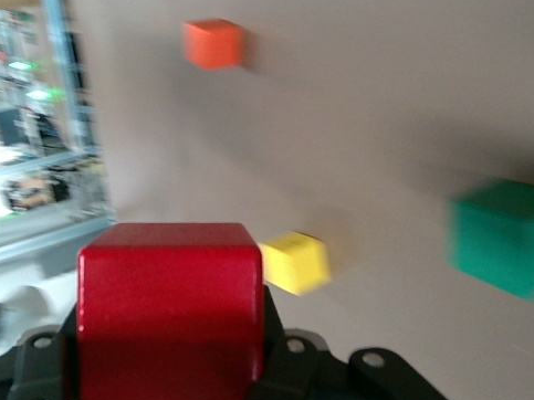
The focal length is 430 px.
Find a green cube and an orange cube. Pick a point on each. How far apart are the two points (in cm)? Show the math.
Green cube: at (505, 237), depth ~ 23.7 cm
Orange cube: at (212, 40), depth ~ 51.5 cm
Difference across the image ~ 24.3 cm
Depth difference = 51.5 - 23.7 = 27.8 cm
Straight-line distance = sqrt(difference across the image**2 + depth difference**2) = sqrt(24.3**2 + 27.8**2) = 36.9 cm
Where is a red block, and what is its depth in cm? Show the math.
Position in the image: (170, 302)
Edges: (77, 318), (262, 318)
Span in the image = 262 - 77 = 185 px
Actual span ~ 5.2 cm
Depth = focal length * actual span / span in the image = 430 * 5.2 / 185 = 12.1 cm
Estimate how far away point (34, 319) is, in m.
0.896
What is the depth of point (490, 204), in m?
0.249
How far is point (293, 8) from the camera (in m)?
0.426
